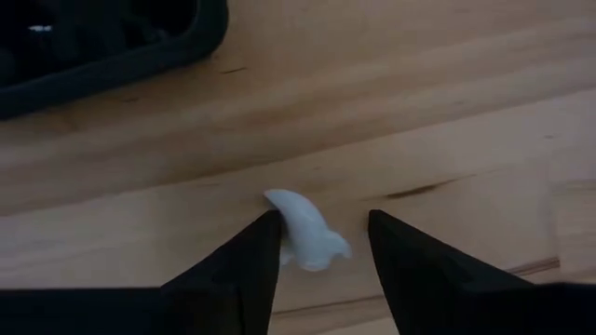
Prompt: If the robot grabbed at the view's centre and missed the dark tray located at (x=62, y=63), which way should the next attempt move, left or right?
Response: left

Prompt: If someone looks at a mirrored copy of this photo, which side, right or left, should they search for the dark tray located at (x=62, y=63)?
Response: right

